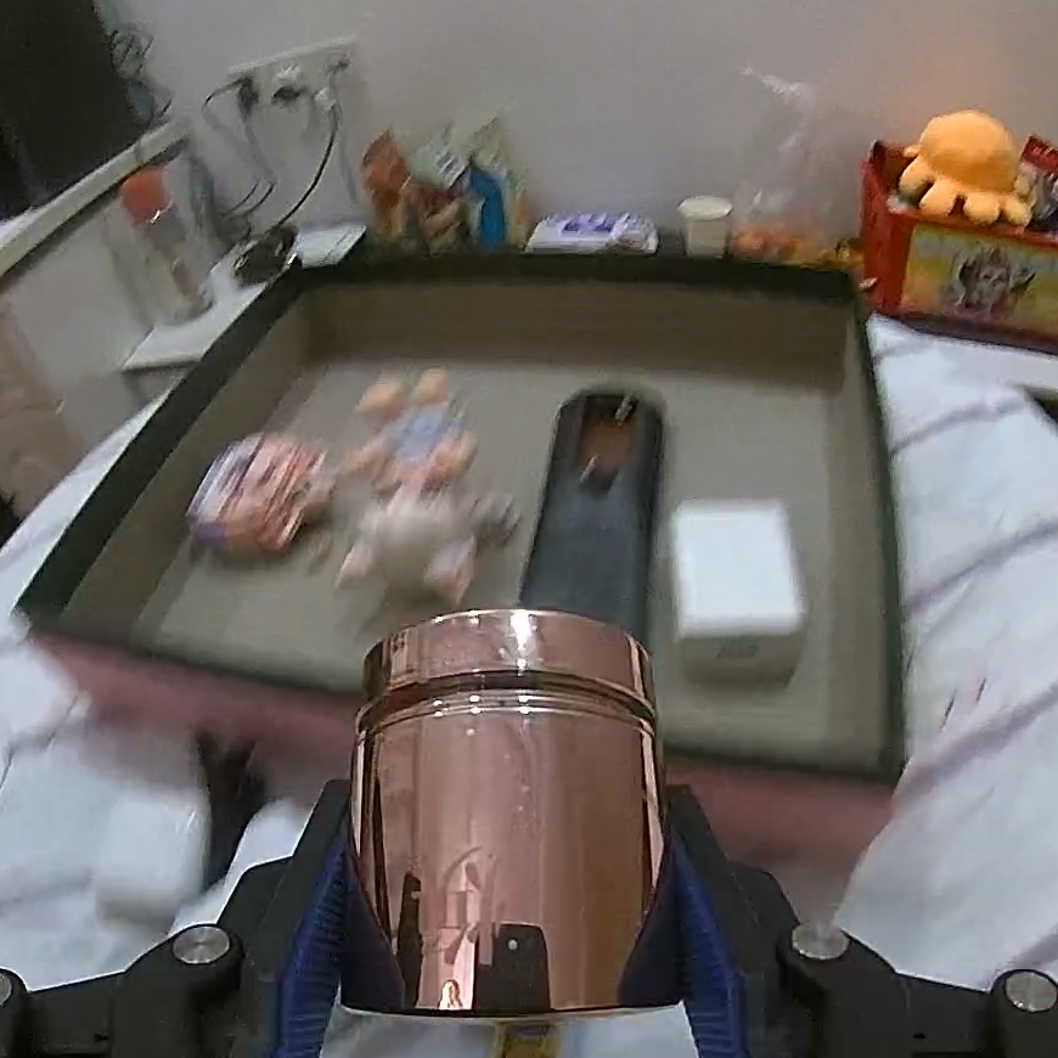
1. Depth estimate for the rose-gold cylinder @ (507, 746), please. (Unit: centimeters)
9.1 cm.
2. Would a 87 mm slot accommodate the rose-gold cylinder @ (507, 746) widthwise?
Yes.
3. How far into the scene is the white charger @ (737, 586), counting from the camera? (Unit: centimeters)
22.2 cm.
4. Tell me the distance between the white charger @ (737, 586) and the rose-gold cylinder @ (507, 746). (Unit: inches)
6.0 in.
